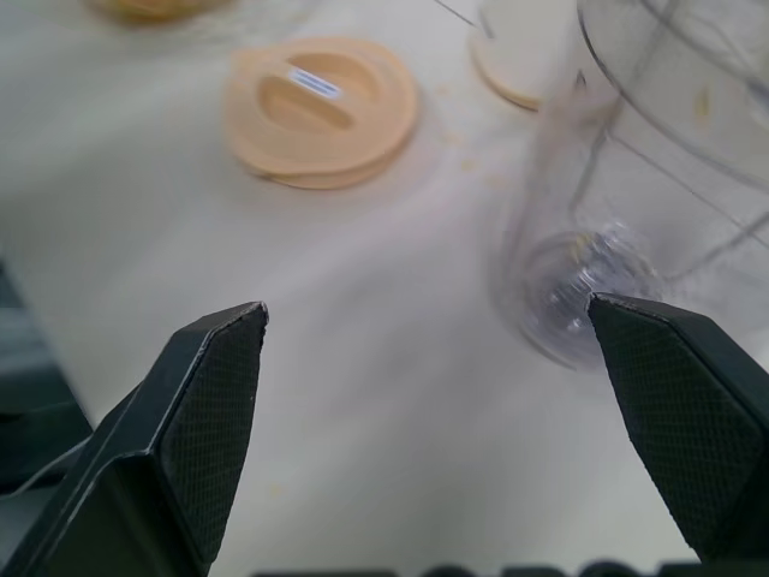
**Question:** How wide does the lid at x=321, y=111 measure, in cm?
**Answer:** 12.5 cm

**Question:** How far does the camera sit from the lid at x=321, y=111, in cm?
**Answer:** 31.1 cm

